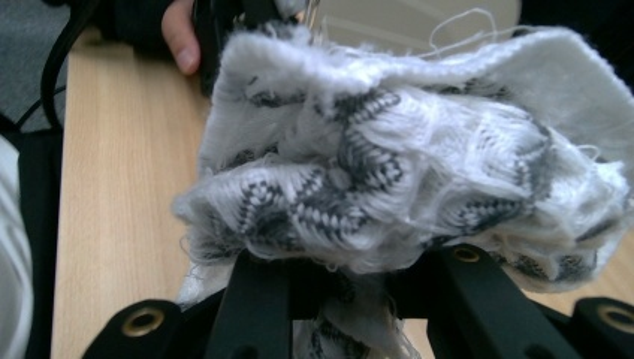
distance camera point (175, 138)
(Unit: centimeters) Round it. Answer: The distance from the camera to point (175, 138) comes out to 27 cm.
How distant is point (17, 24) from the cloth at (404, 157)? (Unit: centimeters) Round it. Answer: As the crow flies, the cloth at (404, 157) to point (17, 24) is 159 cm.
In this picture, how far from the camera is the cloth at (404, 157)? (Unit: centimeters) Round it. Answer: Relative to the camera, the cloth at (404, 157) sits at a depth of 6 cm.
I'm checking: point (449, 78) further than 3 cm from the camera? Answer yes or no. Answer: Yes
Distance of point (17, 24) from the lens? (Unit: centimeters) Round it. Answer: Measured from the camera, point (17, 24) is 113 cm away.
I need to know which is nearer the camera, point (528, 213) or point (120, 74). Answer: Point (528, 213) and point (120, 74) differ in depth, and the closer of them is point (528, 213).
